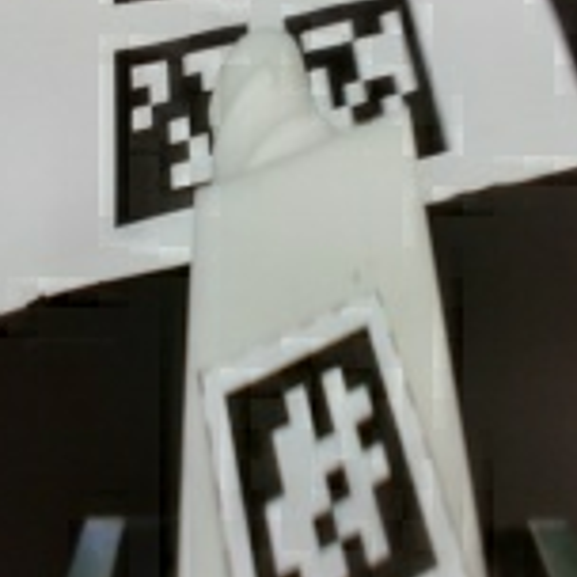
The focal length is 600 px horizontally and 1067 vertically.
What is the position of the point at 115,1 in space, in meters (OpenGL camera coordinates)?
(-0.064, 0.060, -0.221)

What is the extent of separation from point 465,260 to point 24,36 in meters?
0.159

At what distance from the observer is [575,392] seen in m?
0.168

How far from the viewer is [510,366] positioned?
0.558 ft

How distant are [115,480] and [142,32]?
0.324ft

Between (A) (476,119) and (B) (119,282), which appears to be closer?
(B) (119,282)

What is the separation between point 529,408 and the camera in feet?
0.545

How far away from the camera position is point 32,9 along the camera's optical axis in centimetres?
21.9

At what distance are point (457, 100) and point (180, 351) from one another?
0.346 ft

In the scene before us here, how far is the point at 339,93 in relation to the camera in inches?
8.08

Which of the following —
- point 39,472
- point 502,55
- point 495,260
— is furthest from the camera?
point 502,55

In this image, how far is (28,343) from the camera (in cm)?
17.2

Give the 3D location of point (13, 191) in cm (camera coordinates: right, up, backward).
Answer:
(-8.7, 1.7, -19.0)

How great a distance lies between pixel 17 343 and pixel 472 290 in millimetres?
132

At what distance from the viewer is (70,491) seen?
15.7 centimetres

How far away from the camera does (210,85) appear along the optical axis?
0.673 feet

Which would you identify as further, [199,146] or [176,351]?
[199,146]
